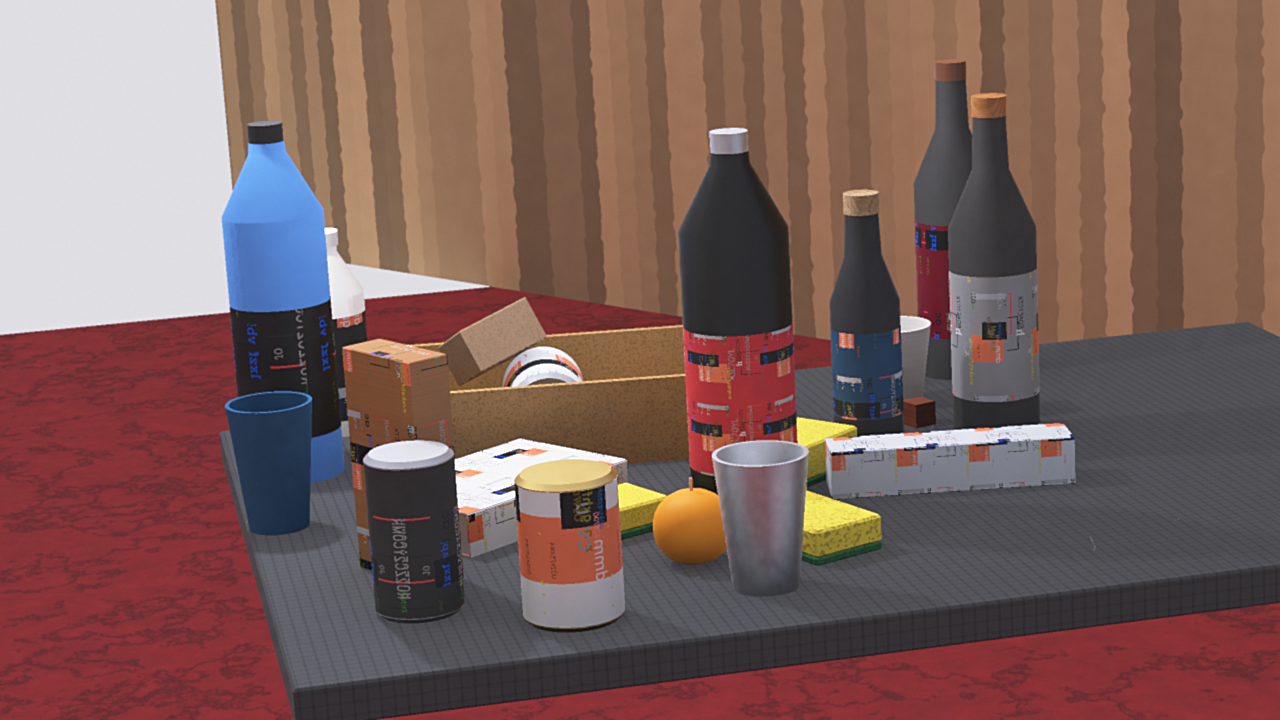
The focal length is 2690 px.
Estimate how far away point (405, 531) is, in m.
1.937
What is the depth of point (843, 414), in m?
2.301
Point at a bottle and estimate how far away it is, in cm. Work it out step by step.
Position in the image: (282, 290)
Opposite edges: (229, 306), (330, 298)
Size in pixels = √((330 - 229)² + (306 - 298)²) = 101 px
Actual size ≈ 8.6 cm
Distance from the camera = focal length × actual size / size in pixels = 2690 × 8.6 / 101 = 229.0 cm
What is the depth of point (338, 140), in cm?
736.3
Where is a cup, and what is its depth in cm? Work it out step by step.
Position in the image: (273, 459)
Opposite edges: (268, 392), (268, 534)
Size in pixels = 534 - 392 = 142 px
Actual size ≈ 12.0 cm
Distance from the camera = focal length × actual size / size in pixels = 2690 × 12.0 / 142 = 227.3 cm
